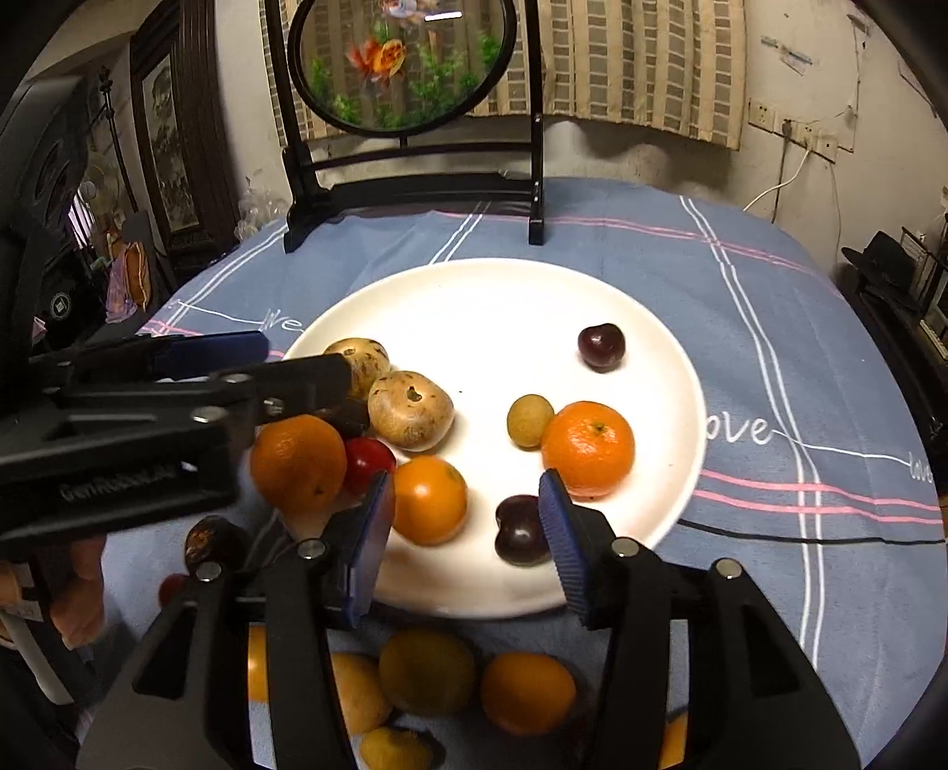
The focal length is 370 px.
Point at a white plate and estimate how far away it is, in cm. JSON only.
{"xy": [474, 308], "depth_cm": 27.8}
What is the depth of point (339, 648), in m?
0.130
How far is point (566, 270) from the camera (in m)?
0.266
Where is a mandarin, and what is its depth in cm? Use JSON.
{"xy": [588, 448], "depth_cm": 15.1}
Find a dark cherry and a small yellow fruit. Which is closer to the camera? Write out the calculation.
Dark cherry: pixel (520, 531), depth ≈ 13.9 cm
Small yellow fruit: pixel (529, 421), depth ≈ 18.3 cm
Depths: 13.9 < 18.3
Answer: dark cherry
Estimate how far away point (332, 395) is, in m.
0.122
